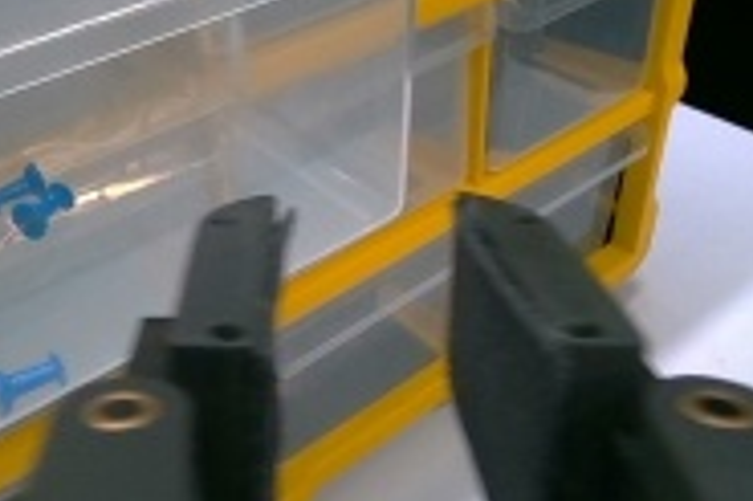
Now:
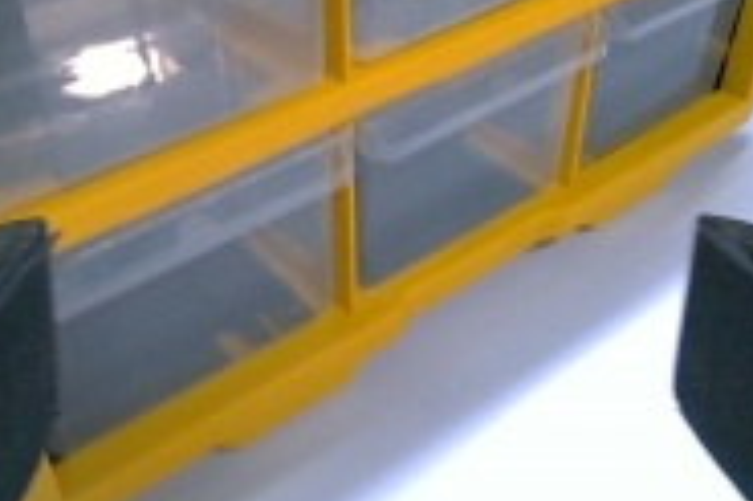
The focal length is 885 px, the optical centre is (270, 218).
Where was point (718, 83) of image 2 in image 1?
[608, 238]
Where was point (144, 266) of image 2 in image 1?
hidden
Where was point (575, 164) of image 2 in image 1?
hidden
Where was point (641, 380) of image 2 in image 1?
out of view
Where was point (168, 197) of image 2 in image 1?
hidden
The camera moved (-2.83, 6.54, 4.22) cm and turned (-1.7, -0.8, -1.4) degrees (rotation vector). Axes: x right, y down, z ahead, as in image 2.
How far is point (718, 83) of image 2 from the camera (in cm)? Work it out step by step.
In image 1: (608, 238)
Lens distortion: small
Without the rotation = (608, 238) rotated by (1.7, 0.8, 1.4) degrees = (622, 220)
Disparity in y = 220 - 83 = 137 px
Pixels from centre = 220 - 218 = 2 px
Depth = (focal length * move down - pixels from centre * move ahead) / disparity = (885 * 6.54 - 2 * 4.22) / 137 = (5787.9 - 8.44) / 137 = 5779.46 / 137 = 42.2 cm
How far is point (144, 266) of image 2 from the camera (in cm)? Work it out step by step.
In image 1: hidden, so can't triangulate
Depth ≈ 24.2 cm
